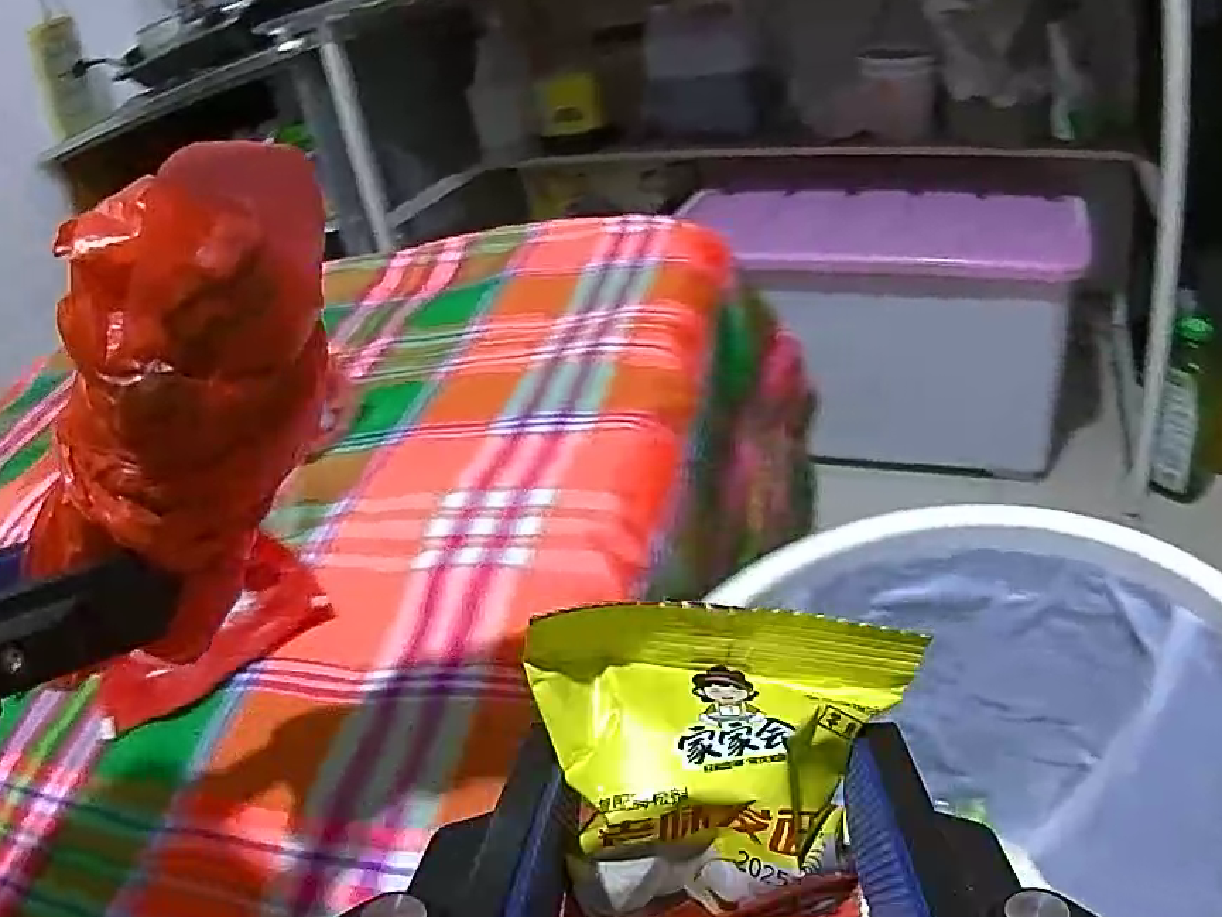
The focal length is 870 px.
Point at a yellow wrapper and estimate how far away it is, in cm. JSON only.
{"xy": [698, 729], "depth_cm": 11.1}
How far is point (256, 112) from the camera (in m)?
1.152
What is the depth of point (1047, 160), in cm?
108.5
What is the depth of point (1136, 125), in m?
0.998
